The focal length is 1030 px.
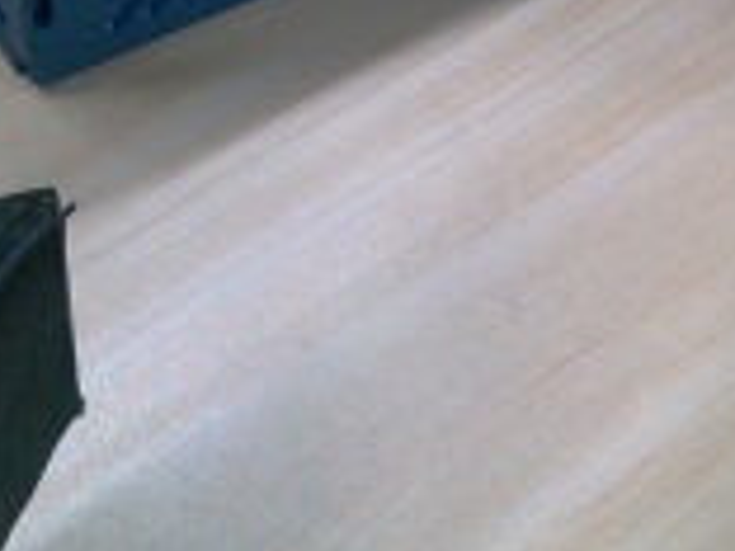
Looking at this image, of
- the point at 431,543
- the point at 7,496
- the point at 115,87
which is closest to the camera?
the point at 7,496

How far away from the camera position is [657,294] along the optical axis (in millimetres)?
171

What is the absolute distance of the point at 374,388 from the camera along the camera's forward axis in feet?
0.50

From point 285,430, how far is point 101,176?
0.05m

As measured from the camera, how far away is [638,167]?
18.3 cm

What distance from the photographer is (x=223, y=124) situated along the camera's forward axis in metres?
0.17

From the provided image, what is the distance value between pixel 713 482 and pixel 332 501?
0.06 metres

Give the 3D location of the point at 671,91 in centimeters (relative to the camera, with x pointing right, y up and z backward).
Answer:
(5.8, 3.5, -19.3)

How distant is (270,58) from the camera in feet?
0.58

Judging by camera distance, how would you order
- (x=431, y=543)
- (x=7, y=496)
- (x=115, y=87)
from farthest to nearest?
(x=115, y=87)
(x=431, y=543)
(x=7, y=496)

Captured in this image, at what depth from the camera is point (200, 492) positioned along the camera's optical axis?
14.1 centimetres

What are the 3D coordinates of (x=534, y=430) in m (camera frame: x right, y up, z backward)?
(0.025, -0.023, -0.156)

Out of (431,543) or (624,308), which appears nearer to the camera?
(431,543)

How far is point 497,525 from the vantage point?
0.15 metres

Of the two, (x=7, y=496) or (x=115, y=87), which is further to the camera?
(x=115, y=87)

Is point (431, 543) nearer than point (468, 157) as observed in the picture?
Yes

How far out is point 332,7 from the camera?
184 mm

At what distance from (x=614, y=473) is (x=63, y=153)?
0.10 metres

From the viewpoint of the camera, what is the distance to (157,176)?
16.1cm

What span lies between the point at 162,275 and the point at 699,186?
0.317ft

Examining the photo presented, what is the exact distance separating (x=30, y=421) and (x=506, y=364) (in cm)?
8.7

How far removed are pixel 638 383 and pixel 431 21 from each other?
76 millimetres

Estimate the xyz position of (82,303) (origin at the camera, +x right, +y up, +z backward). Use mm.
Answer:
(-42, -4, -150)
